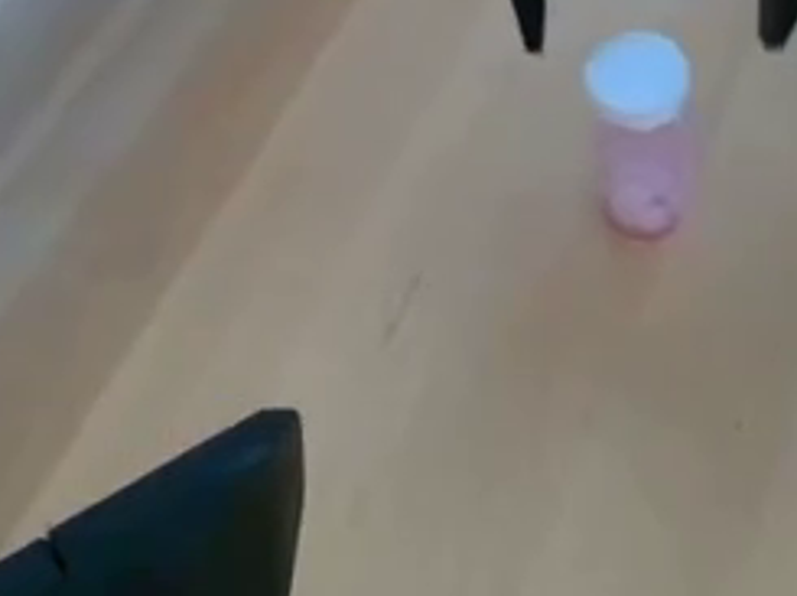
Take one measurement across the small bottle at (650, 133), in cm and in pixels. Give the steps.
Actual size: about 2.5 cm
Endpoints: (598, 139), (692, 130)
Size in the image = sqrt((692 - 598)^2 + (139 - 130)^2) = 94 px
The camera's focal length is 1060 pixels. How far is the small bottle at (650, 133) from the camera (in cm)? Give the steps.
Distance from the camera = focal length * actual size / size in the image = 1060 * 2.5 / 94 = 28.2 cm
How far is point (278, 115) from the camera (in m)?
0.360
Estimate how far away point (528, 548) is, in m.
0.273
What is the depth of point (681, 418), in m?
0.283
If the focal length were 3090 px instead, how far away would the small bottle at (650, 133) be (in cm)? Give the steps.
Distance from the camera = focal length * actual size / size in the image = 3090 * 2.5 / 94 = 82.2 cm
